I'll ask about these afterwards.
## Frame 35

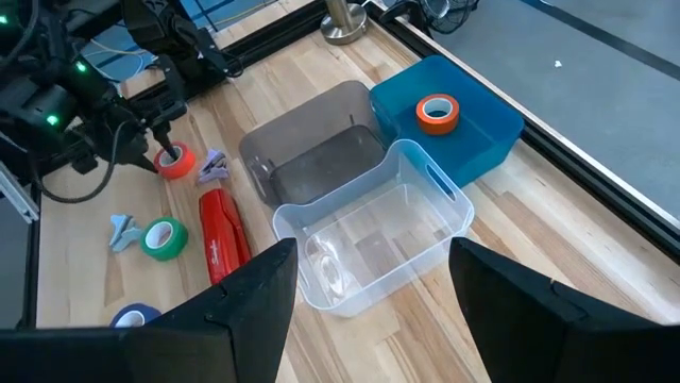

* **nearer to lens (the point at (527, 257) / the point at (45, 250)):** the point at (527, 257)
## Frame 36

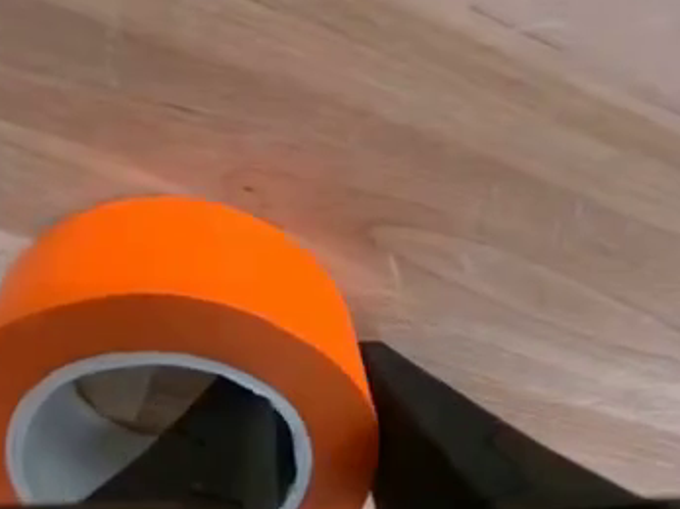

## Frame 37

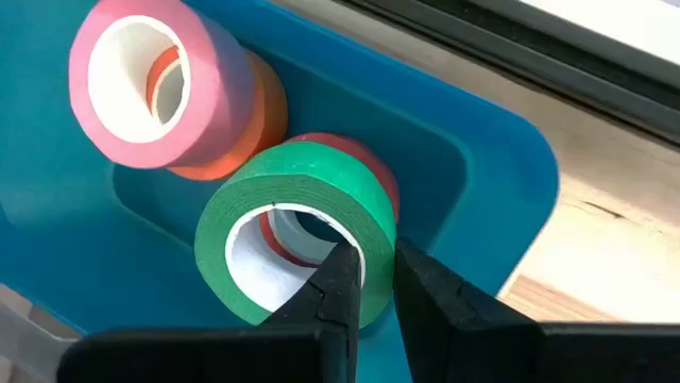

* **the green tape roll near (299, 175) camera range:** 9.7 centimeters
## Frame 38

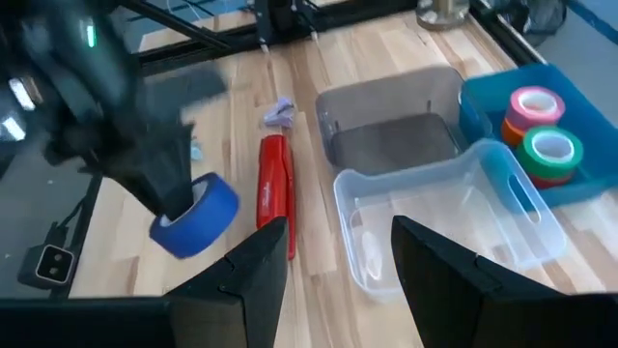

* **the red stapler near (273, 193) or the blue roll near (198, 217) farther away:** the red stapler
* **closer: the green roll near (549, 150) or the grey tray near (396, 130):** the green roll
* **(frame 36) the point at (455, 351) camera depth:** 12.0 centimeters
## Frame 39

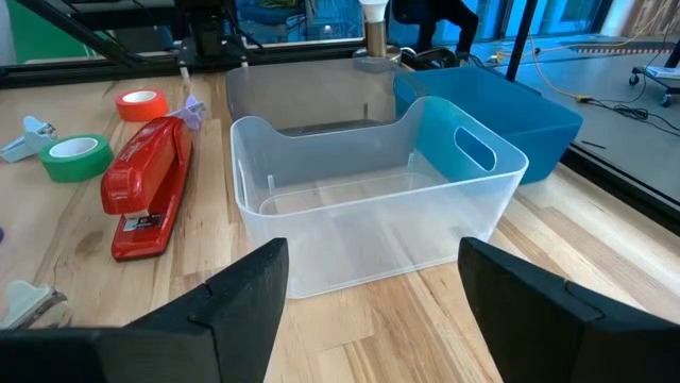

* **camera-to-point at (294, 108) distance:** 43.7 centimeters
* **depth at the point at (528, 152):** 32.3 centimeters
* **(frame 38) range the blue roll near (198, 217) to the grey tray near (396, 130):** 34.7 centimeters
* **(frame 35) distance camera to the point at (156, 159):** 58.6 centimeters
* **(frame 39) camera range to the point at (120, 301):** 23.5 centimeters
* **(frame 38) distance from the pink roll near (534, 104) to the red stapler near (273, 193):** 36.1 centimeters
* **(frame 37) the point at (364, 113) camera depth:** 15.2 centimeters
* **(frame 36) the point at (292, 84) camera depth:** 9.0 centimeters
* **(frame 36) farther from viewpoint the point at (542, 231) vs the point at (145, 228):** the point at (542, 231)
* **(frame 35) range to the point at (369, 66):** 63.0 centimeters
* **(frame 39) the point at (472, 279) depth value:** 9.6 centimeters
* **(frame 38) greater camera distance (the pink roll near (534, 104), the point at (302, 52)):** the point at (302, 52)
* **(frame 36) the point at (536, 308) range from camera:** 12.0 centimeters
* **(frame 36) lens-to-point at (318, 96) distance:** 9.1 centimeters
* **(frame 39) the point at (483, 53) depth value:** 388.2 centimeters
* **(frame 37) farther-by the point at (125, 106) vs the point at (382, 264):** 2.6 centimeters
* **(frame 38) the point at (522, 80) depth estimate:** 43.1 centimeters
